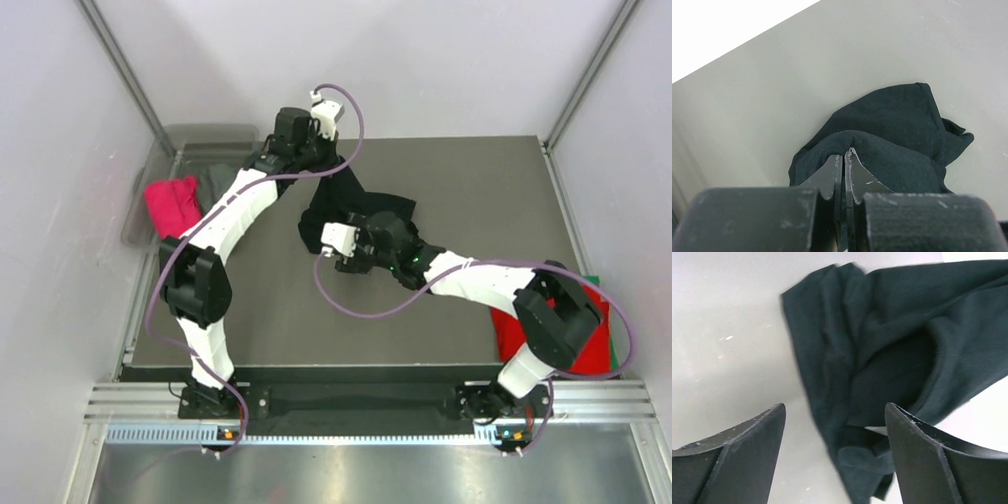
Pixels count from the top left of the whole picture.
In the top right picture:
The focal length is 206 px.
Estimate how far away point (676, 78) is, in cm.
37.0
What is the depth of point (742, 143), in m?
0.358
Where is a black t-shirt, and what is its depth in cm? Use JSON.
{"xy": [897, 126], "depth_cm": 34.5}
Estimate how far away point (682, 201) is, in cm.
33.6
